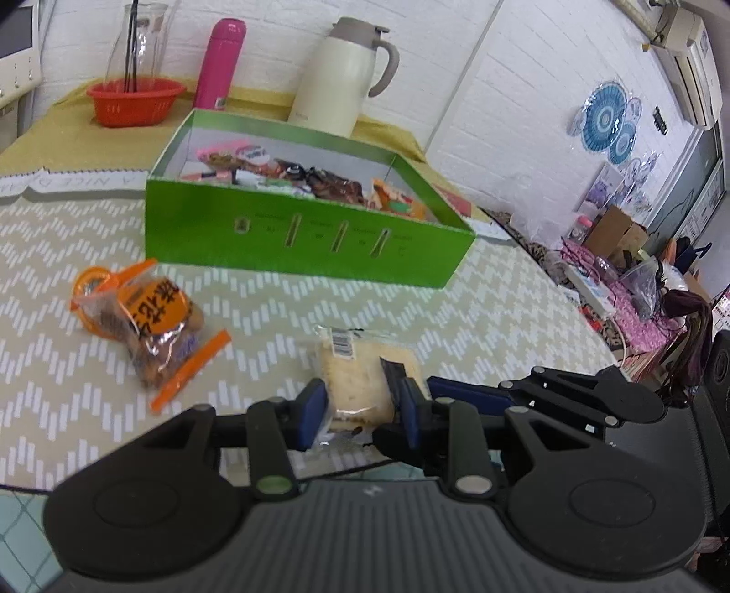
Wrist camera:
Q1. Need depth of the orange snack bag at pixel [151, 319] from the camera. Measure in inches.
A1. 5.5 in

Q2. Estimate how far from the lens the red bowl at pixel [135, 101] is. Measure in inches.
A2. 13.2 in

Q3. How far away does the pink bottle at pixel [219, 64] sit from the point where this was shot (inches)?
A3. 16.6 in

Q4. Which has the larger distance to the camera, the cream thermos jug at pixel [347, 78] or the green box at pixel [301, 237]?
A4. the cream thermos jug

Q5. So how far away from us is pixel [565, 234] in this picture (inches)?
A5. 52.6 in

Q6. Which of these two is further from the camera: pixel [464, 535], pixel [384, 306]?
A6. pixel [384, 306]

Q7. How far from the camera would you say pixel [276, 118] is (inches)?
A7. 23.5 in

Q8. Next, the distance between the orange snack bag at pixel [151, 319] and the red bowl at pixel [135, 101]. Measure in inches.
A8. 17.1 in

